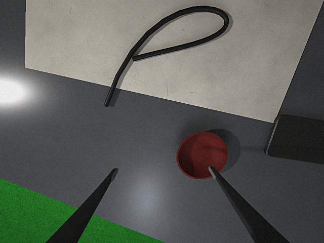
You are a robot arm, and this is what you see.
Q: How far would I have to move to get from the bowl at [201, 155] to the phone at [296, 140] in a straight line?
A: about 0.161 m
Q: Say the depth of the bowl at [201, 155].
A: about 0.251 m
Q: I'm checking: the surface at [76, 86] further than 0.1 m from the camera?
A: yep
